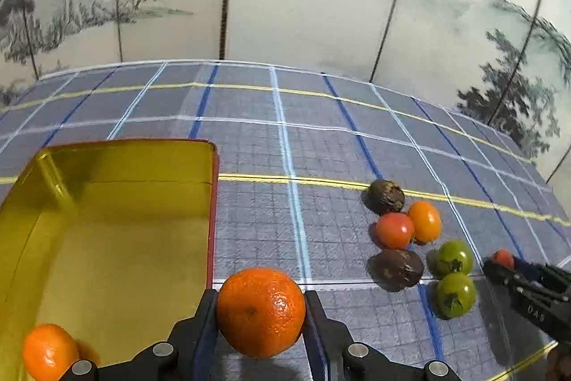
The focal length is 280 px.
How much distance separates the camera from the orange fruit at (261, 305) (mm)? Answer in JSON. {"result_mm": 98}
I'm about to grab the orange fruit at (261, 305). How wide is it (mm)? Answer in JSON. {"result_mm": 34}
Can you measure the red tomato at (393, 230) to the orange fruit at (261, 305) (mm)? Answer in JSON. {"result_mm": 157}
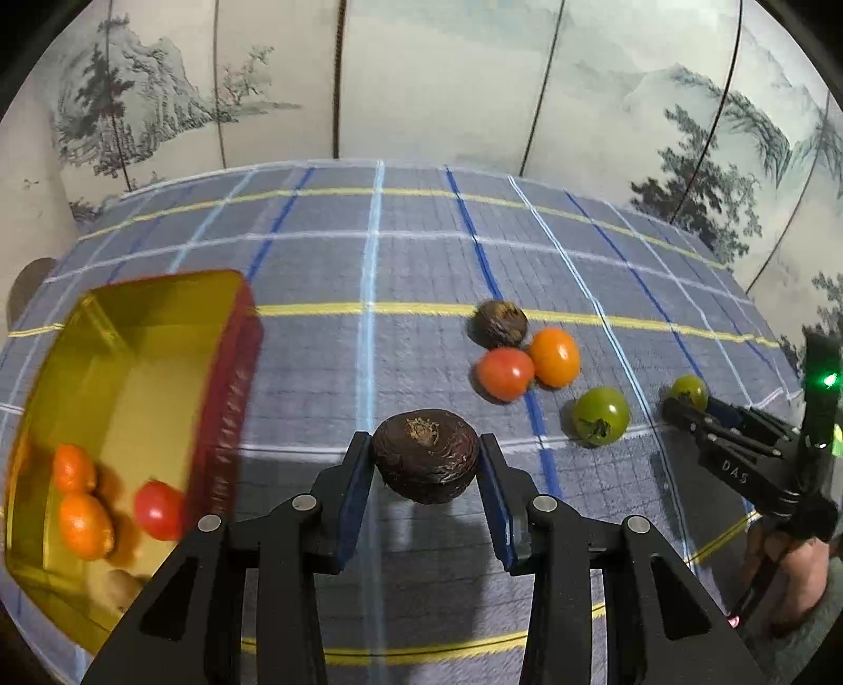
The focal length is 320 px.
How much distance separates the camera from the red tomato at (505, 369) (mm)? Answer in JSON. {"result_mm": 180}
I'm about to grab the red tomato at (505, 369). How wide is it (mm)? Answer in JSON. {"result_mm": 32}
Can you measure the red tomato at (505, 369) to the green tomato at (601, 412) (mm)? Answer in JSON. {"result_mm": 63}
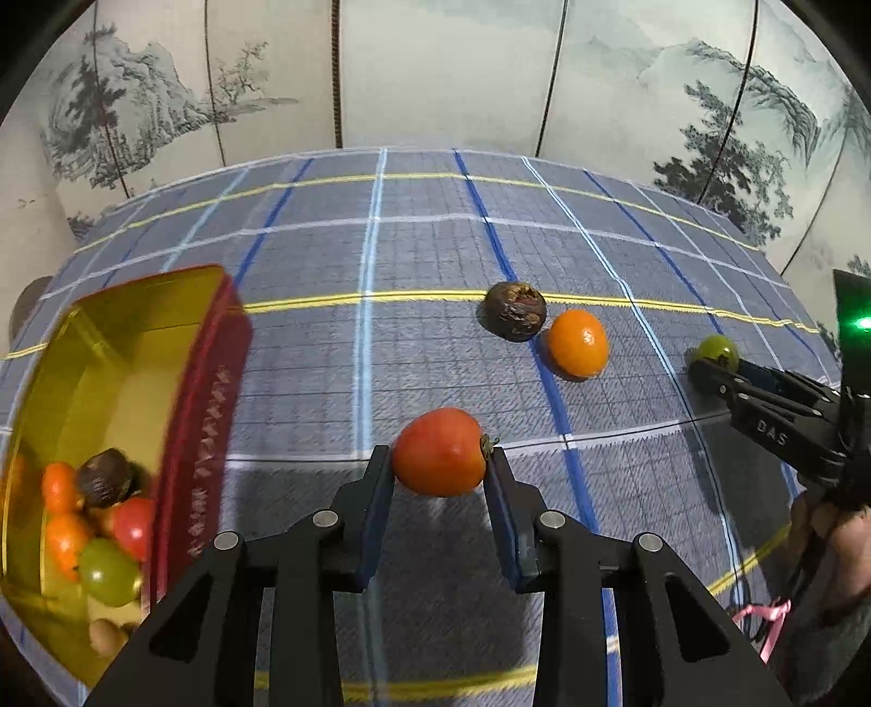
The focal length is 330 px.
How much distance separates the camera from the orange fruit at (576, 337) (mm)? Answer in JSON. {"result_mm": 168}
I'm about to grab the dark wrinkled fruit at (515, 310). How wide is it (mm)? Answer in JSON. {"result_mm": 38}
Can you measure the dark wrinkled fruit at (515, 310) to the orange fruit at (576, 337) (mm)? Answer in JSON. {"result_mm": 38}
